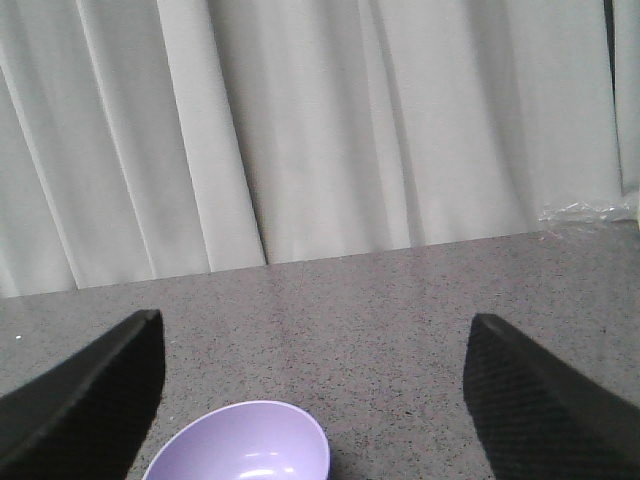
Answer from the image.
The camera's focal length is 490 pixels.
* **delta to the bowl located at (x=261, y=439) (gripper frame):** 1.8in to the left; 9.4in down; 8.4in forward
